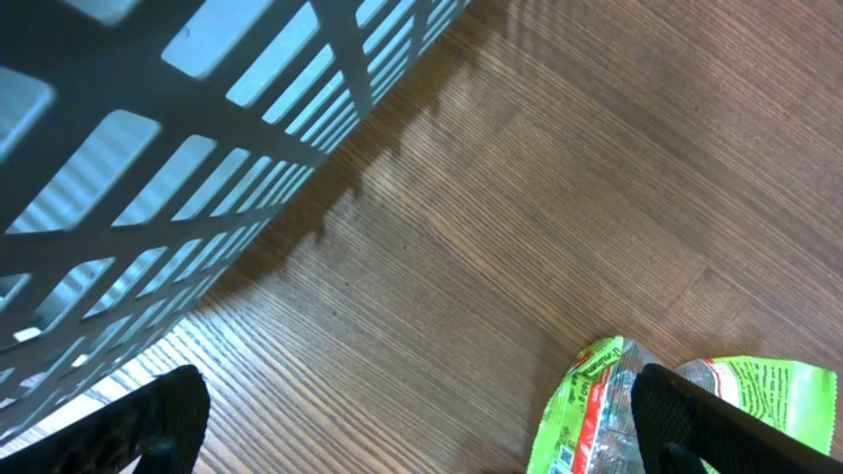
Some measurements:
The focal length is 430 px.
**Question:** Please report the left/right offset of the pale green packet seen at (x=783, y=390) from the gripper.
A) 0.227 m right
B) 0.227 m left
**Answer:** A)

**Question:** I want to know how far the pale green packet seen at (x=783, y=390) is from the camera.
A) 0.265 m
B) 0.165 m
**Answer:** A)

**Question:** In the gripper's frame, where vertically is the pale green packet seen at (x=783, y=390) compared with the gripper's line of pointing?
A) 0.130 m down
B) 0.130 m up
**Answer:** A)

